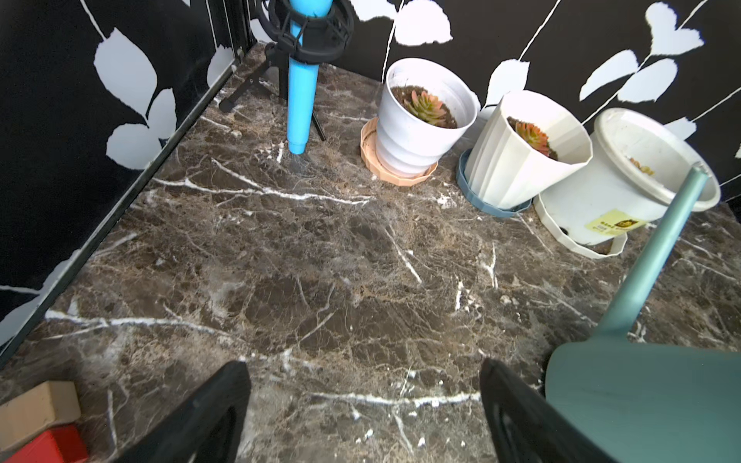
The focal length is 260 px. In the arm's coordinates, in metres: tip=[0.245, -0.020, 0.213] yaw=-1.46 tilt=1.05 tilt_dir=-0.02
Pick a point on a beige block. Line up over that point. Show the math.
Beige block: at (55, 404)
Spot straight below the gripper: (319, 389)
Error right in the picture: about -0.203 m
Error up in the picture: about -0.011 m
Picture right, in the arm's axes = (cos(yaw), sin(yaw)) = (cos(-1.46), sin(-1.46)) = (0.111, -0.994)
Picture up, in the arm's axes = (-sin(yaw), cos(yaw)) = (0.994, 0.111)
Move = error right * picture right + error up * picture up = -0.203 * (0.111, -0.994) + (-0.011) * (0.994, 0.111) = (-0.033, 0.201) m
Target = tip + move = (0.245, -0.020) + (-0.033, 0.201) = (0.212, 0.181) m
Distance to move = sqrt((-0.033)^2 + 0.201^2) = 0.204 m
Already lined up (within 0.02 m)? 0.204 >= 0.02, so no
